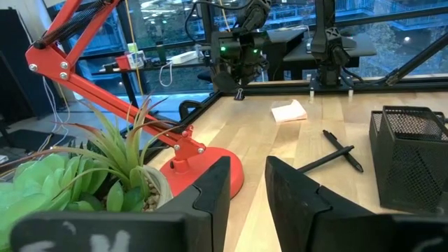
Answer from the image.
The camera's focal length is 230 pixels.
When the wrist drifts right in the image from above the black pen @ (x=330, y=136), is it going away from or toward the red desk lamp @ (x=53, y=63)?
Away from.

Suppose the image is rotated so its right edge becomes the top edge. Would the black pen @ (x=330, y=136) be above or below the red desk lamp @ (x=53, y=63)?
Above.

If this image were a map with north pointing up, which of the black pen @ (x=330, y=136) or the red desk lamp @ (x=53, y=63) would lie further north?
The red desk lamp.

